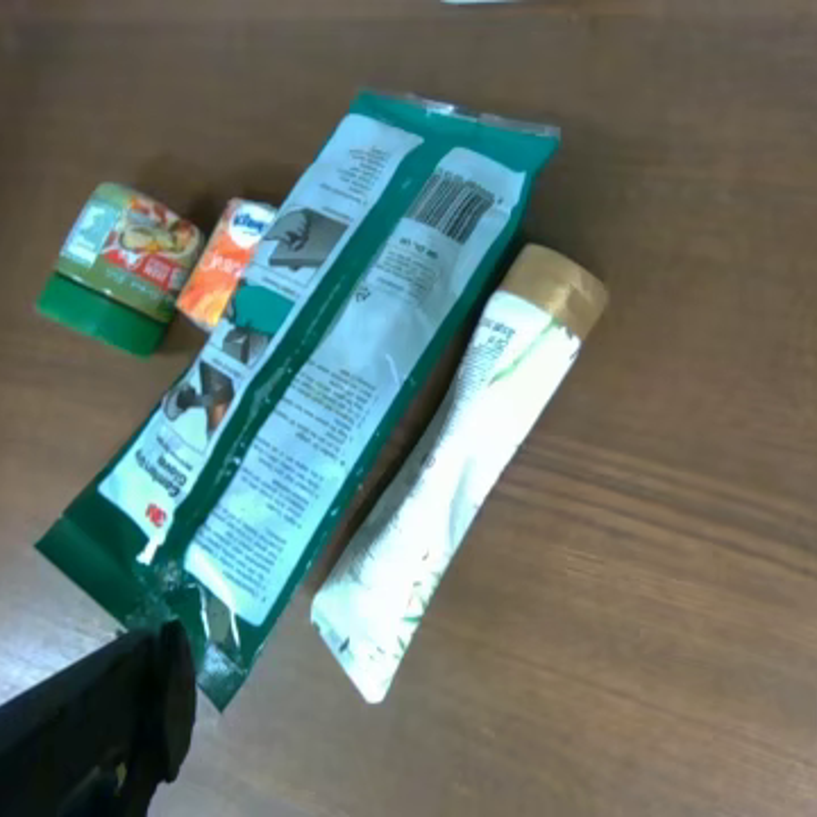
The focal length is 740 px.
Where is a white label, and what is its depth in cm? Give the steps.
Position in the image: (250, 543)
Edge pixels: (220, 596), (486, 160)
Span in pixels = √((486 - 220)² + (596 - 160)²) = 511 px
Physical span ≈ 23.8 cm
Depth = focal length · physical span / span in pixels = 740 · 23.8 / 511 = 34.5 cm
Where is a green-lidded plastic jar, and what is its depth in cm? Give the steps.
Position in the image: (128, 250)
Edge pixels: (93, 337), (153, 200)
Span in pixels = √((153 - 93)² + (337 - 200)²) = 150 px
Physical span ≈ 8.2 cm
Depth = focal length · physical span / span in pixels = 740 · 8.2 / 150 = 40.5 cm
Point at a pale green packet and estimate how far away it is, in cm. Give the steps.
Position in the image: (189, 536)
Edge pixels: (131, 625), (493, 119)
Span in pixels = √((493 - 131)² + (625 - 119)²) = 622 px
Physical span ≈ 29.9 cm
Depth = focal length · physical span / span in pixels = 740 · 29.9 / 622 = 35.6 cm
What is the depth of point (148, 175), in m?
0.492
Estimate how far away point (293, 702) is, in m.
0.368
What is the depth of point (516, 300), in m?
0.326
